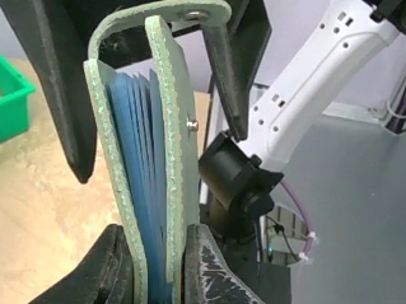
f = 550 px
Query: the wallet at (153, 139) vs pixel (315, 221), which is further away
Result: pixel (315, 221)
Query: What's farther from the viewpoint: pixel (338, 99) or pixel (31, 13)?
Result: pixel (338, 99)
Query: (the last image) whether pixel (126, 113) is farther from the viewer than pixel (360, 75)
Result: no
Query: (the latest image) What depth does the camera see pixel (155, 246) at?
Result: 117 mm
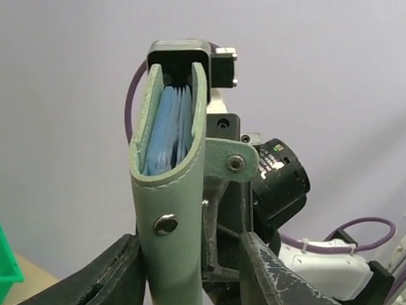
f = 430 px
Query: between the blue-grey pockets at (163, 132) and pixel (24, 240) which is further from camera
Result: pixel (24, 240)
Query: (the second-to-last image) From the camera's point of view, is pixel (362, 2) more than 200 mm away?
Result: yes
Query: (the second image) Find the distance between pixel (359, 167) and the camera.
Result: 801 mm
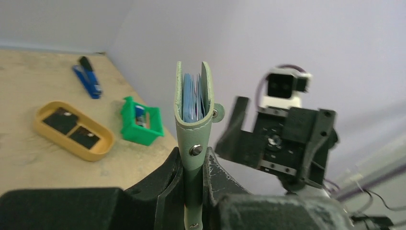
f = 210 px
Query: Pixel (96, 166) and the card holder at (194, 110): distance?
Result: 542 mm
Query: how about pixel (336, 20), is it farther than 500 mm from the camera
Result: yes
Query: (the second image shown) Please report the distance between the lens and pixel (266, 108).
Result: 786 mm
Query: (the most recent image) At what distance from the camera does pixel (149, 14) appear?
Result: 824 mm
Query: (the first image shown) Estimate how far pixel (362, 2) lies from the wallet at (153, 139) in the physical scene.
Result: 467 mm
